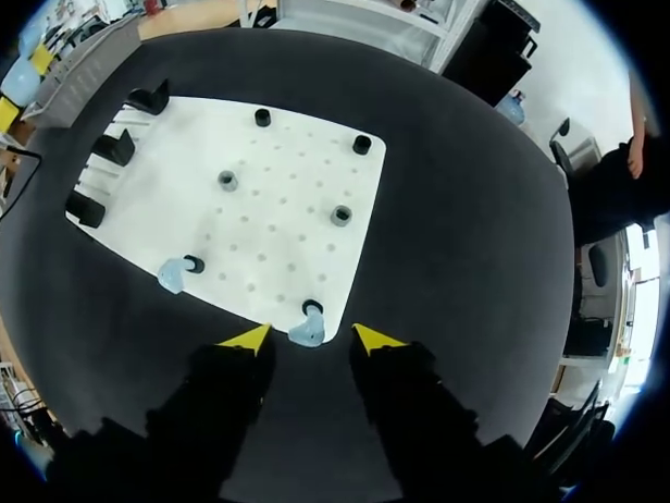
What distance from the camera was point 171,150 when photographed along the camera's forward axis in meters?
0.142

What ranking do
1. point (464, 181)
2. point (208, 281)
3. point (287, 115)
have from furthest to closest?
point (464, 181), point (287, 115), point (208, 281)

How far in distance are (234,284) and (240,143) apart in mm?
106

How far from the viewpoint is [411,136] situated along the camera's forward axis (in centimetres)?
18.6

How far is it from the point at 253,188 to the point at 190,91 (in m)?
0.153

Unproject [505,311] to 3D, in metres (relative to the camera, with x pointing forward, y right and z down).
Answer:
(0.172, 0.166, 0.059)

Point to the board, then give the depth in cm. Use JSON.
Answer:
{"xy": [280, 176], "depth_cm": 15.3}

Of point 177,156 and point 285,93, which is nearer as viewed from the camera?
point 177,156

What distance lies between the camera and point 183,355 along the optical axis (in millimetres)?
123

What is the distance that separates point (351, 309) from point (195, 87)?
0.263 m

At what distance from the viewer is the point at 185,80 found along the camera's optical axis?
0.162 metres

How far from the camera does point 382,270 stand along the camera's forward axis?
0.158m

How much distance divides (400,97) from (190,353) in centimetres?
29.7

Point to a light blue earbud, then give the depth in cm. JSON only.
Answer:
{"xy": [307, 334], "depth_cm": 10.5}

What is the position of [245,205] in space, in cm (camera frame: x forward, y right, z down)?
(14.5, -6.0, -3.1)

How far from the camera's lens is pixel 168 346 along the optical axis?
122 mm

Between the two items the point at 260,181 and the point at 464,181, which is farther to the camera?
the point at 464,181

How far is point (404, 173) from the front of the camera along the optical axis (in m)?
0.176

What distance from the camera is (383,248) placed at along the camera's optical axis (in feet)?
0.527
